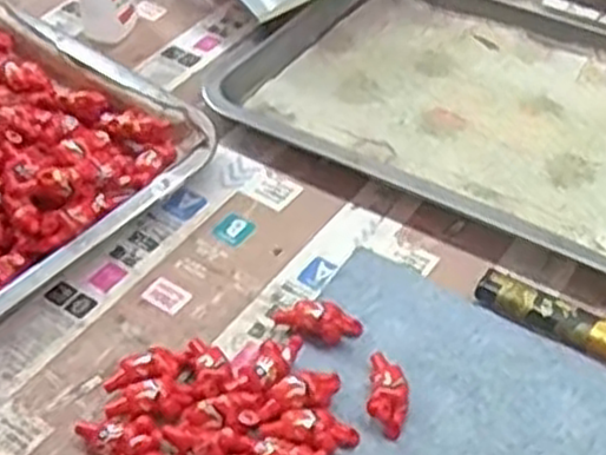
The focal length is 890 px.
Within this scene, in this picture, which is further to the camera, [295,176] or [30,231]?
[295,176]

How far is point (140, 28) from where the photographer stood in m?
0.642

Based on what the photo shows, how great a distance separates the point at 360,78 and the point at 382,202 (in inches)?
4.57

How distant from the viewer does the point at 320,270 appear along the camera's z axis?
1.569 feet

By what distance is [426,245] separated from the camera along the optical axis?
1.591 feet

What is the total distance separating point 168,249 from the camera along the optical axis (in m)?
0.496

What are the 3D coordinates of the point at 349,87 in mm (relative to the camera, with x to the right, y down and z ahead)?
(31, -92, 582)

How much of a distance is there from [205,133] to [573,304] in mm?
231

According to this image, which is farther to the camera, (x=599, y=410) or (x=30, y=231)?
(x=30, y=231)

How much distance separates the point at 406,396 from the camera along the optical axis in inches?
15.99

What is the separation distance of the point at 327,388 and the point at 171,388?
0.072m

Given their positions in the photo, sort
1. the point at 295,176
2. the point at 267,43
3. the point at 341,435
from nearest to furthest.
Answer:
the point at 341,435
the point at 295,176
the point at 267,43

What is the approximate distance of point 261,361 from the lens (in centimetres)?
42.2

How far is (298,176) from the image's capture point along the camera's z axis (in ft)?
1.732

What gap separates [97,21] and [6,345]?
252 mm

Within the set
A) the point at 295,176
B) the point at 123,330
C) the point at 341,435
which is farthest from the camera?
the point at 295,176

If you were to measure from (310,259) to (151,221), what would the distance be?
93mm

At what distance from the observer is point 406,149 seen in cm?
53.6

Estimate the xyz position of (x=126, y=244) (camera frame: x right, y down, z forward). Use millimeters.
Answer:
(-94, 9, 494)

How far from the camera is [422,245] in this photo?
0.485m

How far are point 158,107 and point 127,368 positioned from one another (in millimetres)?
175

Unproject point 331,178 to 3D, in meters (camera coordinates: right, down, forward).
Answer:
(0.018, -0.029, 0.524)
